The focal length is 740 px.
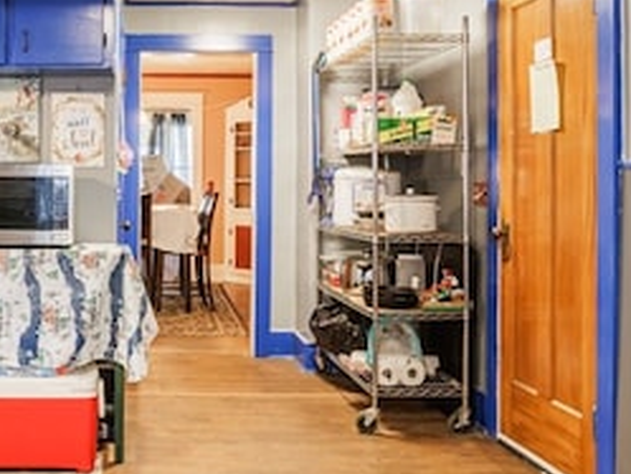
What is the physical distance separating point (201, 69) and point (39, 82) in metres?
4.79

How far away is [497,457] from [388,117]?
5.14ft

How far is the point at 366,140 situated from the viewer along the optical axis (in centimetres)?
384

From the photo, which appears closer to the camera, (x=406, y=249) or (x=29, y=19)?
(x=29, y=19)

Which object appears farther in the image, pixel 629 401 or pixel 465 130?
pixel 465 130

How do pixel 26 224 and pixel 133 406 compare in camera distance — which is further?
pixel 133 406

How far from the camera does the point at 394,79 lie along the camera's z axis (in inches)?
177

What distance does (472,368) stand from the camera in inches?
154

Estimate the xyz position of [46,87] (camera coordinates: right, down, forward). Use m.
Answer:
(-1.26, -0.71, 3.27)

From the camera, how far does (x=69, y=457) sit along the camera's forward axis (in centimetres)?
273

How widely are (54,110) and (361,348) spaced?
1.93m

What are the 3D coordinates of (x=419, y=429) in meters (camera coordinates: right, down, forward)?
(0.42, 0.87, 3.71)

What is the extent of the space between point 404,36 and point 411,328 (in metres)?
1.39

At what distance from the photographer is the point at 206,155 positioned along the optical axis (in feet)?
28.0

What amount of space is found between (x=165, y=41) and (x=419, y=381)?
256 cm

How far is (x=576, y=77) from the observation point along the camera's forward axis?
2981mm

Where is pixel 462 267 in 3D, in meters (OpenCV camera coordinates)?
(0.67, 0.14, 3.99)

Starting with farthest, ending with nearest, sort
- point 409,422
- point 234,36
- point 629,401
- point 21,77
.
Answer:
1. point 234,36
2. point 409,422
3. point 21,77
4. point 629,401

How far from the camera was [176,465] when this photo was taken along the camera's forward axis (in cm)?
296

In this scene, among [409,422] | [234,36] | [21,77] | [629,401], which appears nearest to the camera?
[629,401]

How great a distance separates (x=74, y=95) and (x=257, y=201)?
1811mm

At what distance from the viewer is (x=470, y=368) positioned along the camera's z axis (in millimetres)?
3853

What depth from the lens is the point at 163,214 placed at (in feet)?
23.0
